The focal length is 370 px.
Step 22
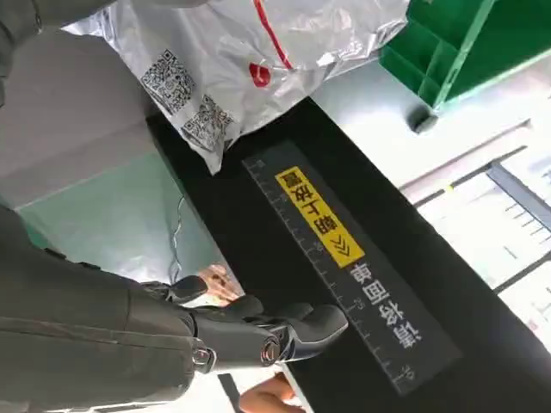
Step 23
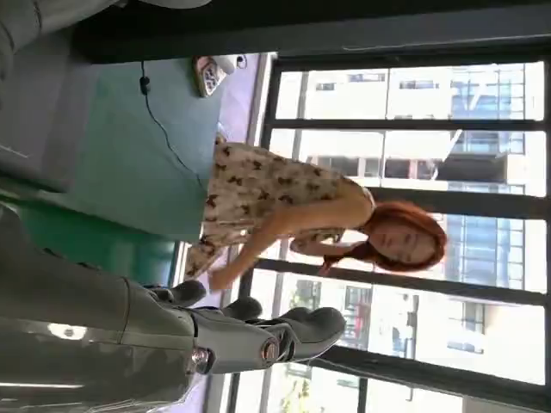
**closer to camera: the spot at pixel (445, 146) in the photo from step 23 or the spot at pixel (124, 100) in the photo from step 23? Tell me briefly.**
The spot at pixel (124, 100) in the photo from step 23, by the look of it.

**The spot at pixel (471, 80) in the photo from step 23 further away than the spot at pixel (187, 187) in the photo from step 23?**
Yes.

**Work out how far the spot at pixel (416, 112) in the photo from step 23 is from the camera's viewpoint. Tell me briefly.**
Close to 2575 millimetres.

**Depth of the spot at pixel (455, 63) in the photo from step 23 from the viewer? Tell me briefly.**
2555 millimetres.

